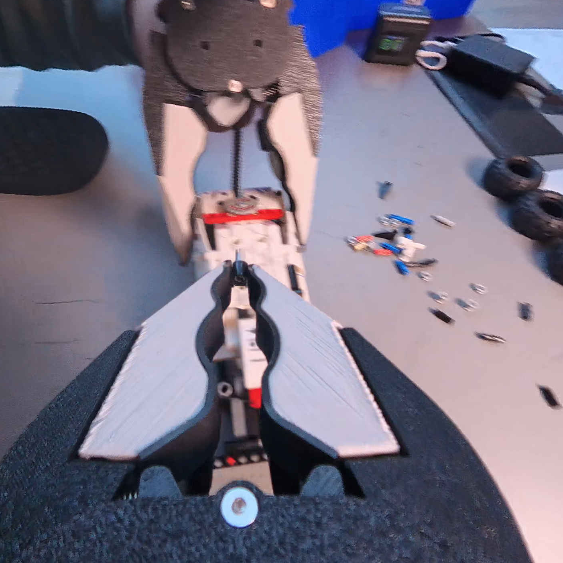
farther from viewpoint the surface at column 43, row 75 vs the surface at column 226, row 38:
the surface at column 43, row 75
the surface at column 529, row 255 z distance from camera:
13.9 inches
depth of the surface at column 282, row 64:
7.8 inches
